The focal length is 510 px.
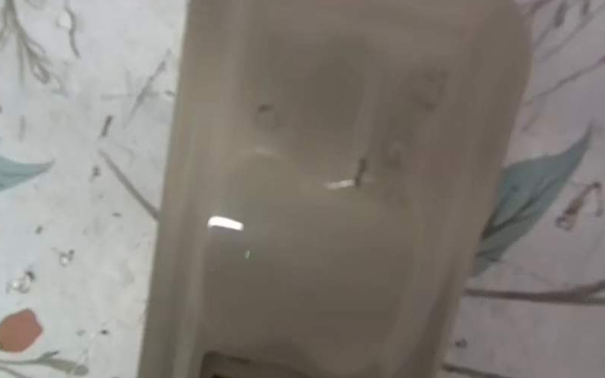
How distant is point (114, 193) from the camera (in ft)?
0.315

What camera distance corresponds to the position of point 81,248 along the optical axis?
0.323 feet

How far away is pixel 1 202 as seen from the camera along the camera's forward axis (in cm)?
9.9

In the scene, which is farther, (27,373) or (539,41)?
(27,373)

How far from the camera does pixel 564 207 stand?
87 mm

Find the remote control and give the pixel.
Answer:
(328, 181)

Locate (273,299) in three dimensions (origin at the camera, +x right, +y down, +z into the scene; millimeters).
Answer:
(-4, 15, 74)

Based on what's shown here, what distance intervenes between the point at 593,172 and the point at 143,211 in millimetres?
80

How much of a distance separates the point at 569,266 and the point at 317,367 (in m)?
0.049

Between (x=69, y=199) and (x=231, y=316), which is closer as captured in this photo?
(x=231, y=316)

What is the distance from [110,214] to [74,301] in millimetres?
19

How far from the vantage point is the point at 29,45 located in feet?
0.307

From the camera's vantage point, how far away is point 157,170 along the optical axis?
0.310 ft

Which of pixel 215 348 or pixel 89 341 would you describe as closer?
pixel 215 348

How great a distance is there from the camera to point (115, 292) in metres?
0.099

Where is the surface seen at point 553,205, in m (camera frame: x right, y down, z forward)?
(0.044, 0.003, 0.087)

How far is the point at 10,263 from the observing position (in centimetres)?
10.1

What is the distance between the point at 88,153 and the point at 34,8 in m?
0.025
